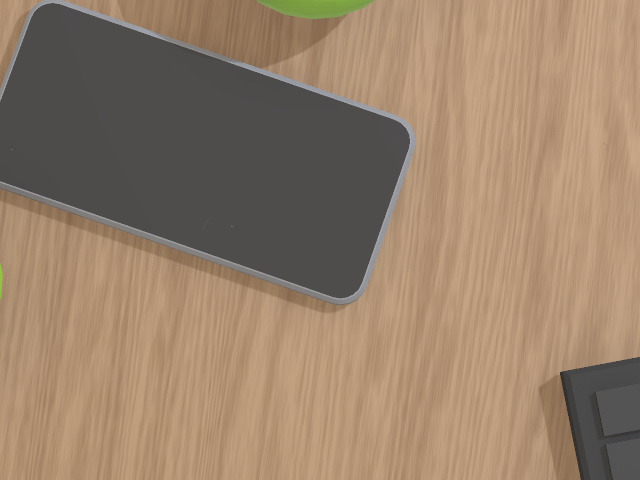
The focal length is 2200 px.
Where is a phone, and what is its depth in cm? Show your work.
Position in the image: (199, 151)
Opposite edges: (163, 244), (228, 58)
Span in pixels = √((228 − 163)² + (244 − 58)²) = 197 px
Actual span ≈ 7.2 cm
Distance from the camera = focal length × actual span ÷ span in pixels = 2200 × 7.2 ÷ 197 = 80.4 cm
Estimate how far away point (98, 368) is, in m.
0.804
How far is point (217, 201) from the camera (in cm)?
80.2
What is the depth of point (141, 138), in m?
0.804
